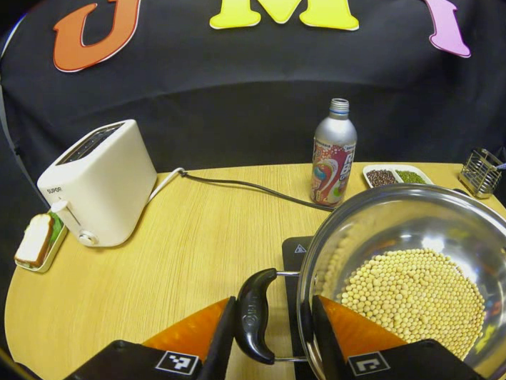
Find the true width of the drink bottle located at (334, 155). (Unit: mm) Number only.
58
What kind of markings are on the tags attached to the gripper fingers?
Black-and-white square patterns
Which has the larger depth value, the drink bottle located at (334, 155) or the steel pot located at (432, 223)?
drink bottle
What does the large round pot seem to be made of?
The pot seems to be made of shiny metal, probably stainless steel.
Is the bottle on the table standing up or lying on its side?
Standing upright
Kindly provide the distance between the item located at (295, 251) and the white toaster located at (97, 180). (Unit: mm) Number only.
285
